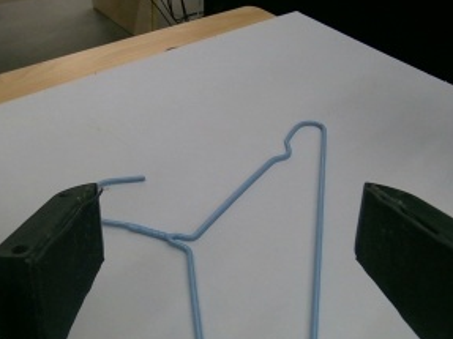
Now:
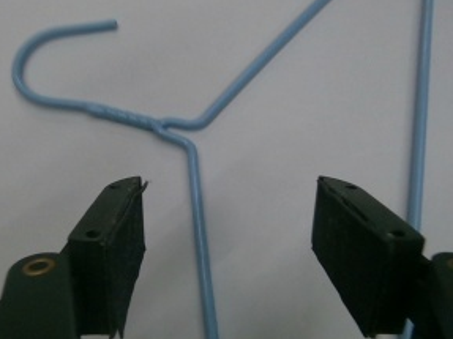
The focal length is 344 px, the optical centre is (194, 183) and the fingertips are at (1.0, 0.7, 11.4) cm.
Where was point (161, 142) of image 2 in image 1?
[171, 248]
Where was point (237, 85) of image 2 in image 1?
[216, 215]
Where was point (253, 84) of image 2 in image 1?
[225, 215]
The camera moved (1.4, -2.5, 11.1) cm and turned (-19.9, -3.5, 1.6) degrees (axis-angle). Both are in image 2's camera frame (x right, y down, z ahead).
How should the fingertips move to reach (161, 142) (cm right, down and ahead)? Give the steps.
Match in image 1: (171, 248)
Lens distortion: small
Corrected for the turn = (171, 248) rotated by (19.9, 3.5, -1.6) degrees = (192, 128)
Disparity in x = 192 - 161 = 31 px
Pixels from centre = 192 - 194 = -2 px
Depth = (focal length × move right - pixels from centre × move ahead) / disparity = (344 × 1.4 - (-2) × 11.1) / 31 = (481.6 - (-22.2)) / 31 = 503.8 / 31 = 16.3 cm
Right of the camera = (x - centre x) × depth / focal length = (161 - 194) × 16.3 / 344 = -1.6 cm
Down from the camera = (y - centre y) × depth / focal length = (142 - 183) × 16.3 / 344 = -1.9 cm
From the fingertips = (right, down, depth) - fingertips = (-1.6, -1.9, 16.3) - (1.0, 0.7, 11.4) = (-2.6, -2.6, 4.9) cm
Between the fingers? no
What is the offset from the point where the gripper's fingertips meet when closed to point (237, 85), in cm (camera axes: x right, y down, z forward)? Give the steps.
Match in image 1: (216, 215)
Lens distortion: small
Corrected for the turn = (216, 215) rotated by (19.9, 3.5, -1.6) degrees = (238, 92)
Disparity in y = 92 - 85 = 7 px, too small to triangulate
Depth ≈ 17.2 cm
Right of the camera = (x - centre x) × depth / focal length = (237 - 194) × 17.2 / 344 = 2.1 cm
Down from the camera = (y - centre y) × depth / focal length = (85 - 183) × 17.2 / 344 = -4.9 cm
From the fingertips = (right, down, depth) - fingertips = (2.1, -4.9, 17.2) - (1.0, 0.7, 11.4) = (1.1, -5.6, 5.8) cm
Between the fingers? no
